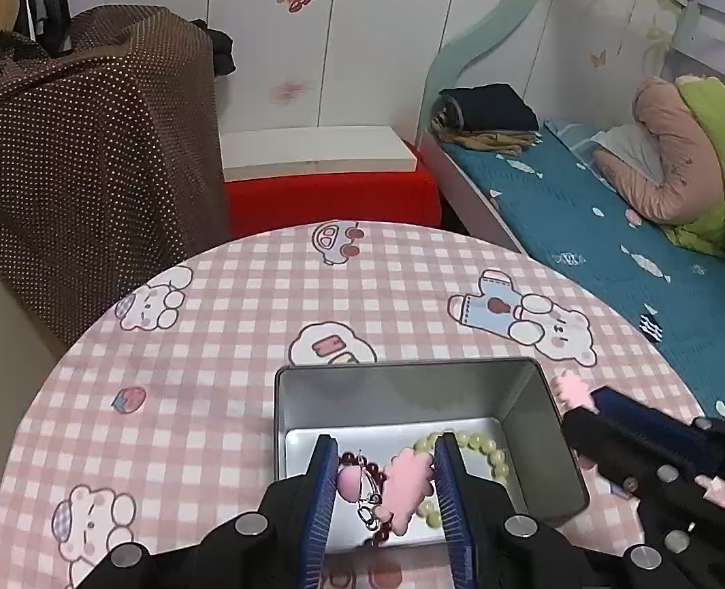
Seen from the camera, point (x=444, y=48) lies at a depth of 1321 millimeters.
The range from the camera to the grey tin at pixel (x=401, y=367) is 215 millimeters.
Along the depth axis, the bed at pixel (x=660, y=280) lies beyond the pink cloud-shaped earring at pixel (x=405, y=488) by 812 millimeters.
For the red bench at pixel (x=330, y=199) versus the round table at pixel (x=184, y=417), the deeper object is the red bench.
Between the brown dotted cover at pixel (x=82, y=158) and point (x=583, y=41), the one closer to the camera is the brown dotted cover at pixel (x=82, y=158).
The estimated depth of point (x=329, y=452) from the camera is 108 millimeters.
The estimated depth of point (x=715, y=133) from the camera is 932 millimeters.
